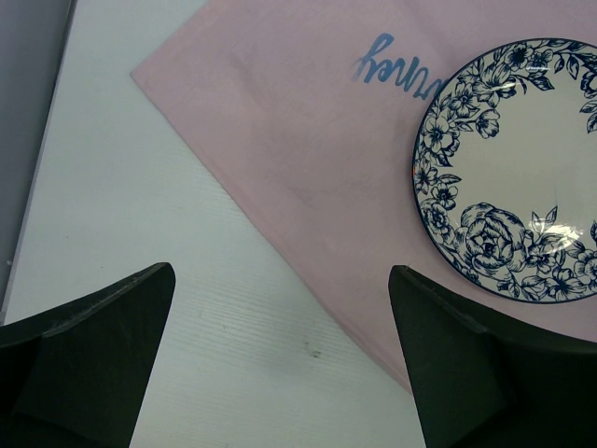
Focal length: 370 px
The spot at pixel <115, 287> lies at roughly 4.5 inches from the camera.
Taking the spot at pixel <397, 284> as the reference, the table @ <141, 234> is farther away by 7.5 inches.
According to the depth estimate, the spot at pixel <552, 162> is 12.2 inches from the camera.
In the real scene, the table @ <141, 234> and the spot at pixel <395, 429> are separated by 11.2 inches, point to point.
